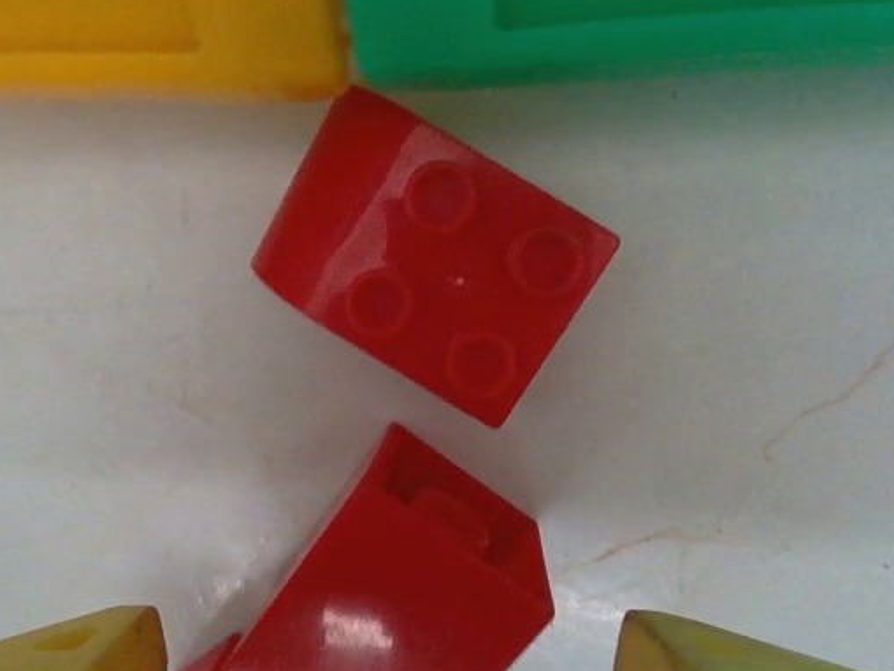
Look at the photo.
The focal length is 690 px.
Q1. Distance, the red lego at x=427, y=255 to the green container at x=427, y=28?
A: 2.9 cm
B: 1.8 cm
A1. A

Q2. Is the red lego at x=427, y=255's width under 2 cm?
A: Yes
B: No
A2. B

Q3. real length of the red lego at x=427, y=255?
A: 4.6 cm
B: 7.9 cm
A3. A

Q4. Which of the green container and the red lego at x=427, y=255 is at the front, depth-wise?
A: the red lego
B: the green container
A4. B

